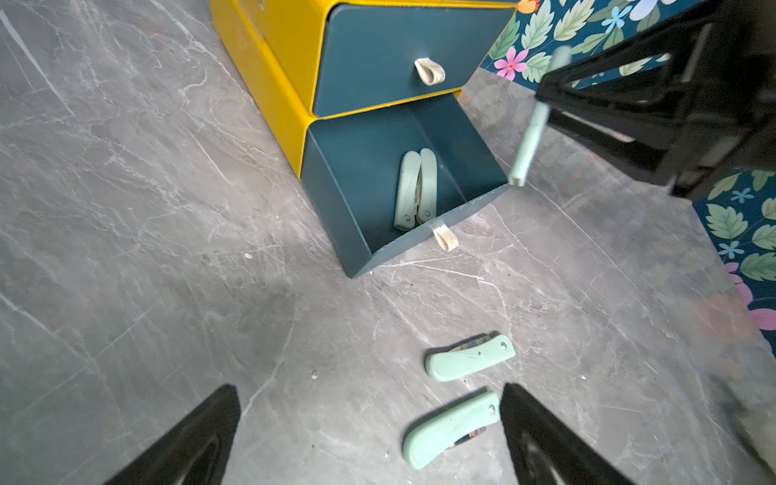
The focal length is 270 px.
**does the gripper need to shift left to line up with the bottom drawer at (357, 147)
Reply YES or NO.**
YES

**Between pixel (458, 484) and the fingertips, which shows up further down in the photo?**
pixel (458, 484)

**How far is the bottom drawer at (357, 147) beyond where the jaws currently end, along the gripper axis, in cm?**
26 cm

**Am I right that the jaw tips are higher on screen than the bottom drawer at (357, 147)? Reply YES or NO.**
NO

